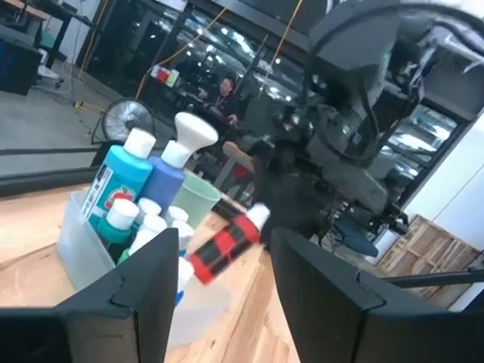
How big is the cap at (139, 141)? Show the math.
Actual size ≈ 2.9 cm
Endpoints: (133, 155), (145, 131)
Size in the image = √((145 - 133)² + (155 - 131)²) = 27 px
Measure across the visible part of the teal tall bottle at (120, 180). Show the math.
Actual size ≈ 4.8 cm
Endpoints: (100, 169), (141, 191)
Size in the image = √((141 - 100)² + (191 - 169)²) = 47 px
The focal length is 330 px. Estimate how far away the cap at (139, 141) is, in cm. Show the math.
Distance from the camera = focal length × actual size / size in the image = 330 × 2.9 / 27 = 35.4 cm
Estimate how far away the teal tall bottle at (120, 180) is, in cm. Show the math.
Distance from the camera = focal length × actual size / size in the image = 330 × 4.8 / 47 = 33.7 cm
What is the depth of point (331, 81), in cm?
28.6
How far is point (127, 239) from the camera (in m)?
0.33
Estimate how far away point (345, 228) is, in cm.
309.1
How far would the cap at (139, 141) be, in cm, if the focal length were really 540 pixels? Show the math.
Distance from the camera = focal length × actual size / size in the image = 540 × 2.9 / 27 = 58.0 cm
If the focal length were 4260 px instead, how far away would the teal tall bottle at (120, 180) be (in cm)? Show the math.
Distance from the camera = focal length × actual size / size in the image = 4260 × 4.8 / 47 = 435.1 cm
